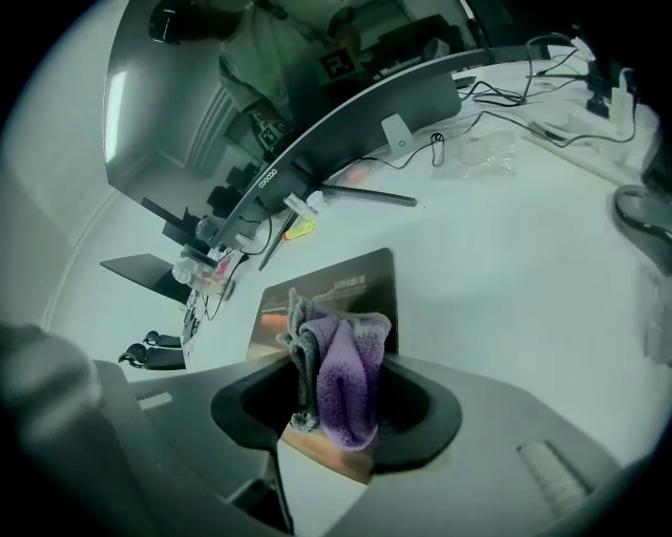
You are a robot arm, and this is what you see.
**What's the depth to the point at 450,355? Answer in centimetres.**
~8.2 cm

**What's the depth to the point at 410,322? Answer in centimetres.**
~10.9 cm

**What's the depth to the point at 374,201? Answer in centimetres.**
~20.0 cm

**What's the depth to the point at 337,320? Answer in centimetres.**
~10.6 cm

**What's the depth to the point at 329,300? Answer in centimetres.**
~16.8 cm

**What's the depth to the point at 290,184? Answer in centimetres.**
~29.8 cm

